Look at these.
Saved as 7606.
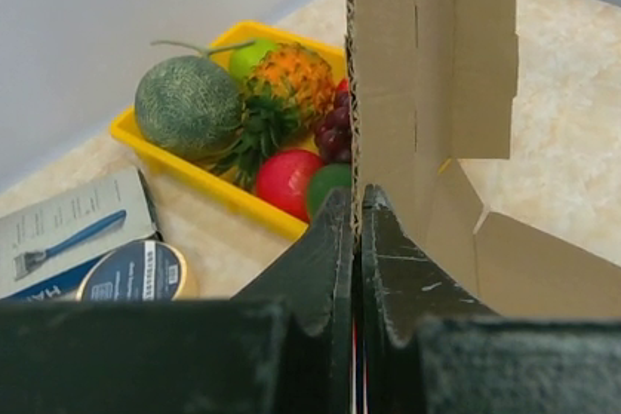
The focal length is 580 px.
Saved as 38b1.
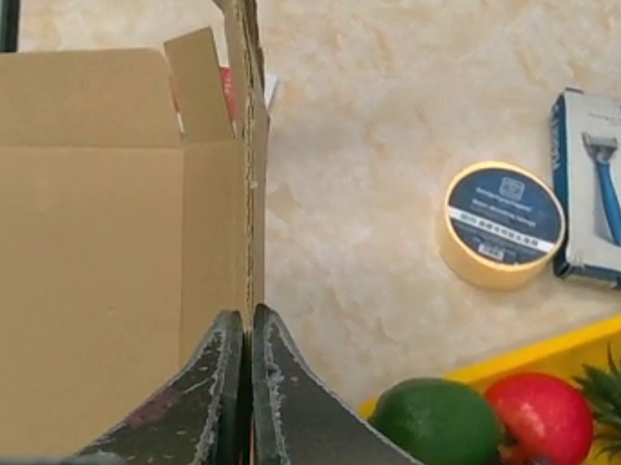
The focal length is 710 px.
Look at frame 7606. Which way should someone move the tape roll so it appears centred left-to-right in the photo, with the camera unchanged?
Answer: right
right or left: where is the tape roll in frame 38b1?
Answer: right
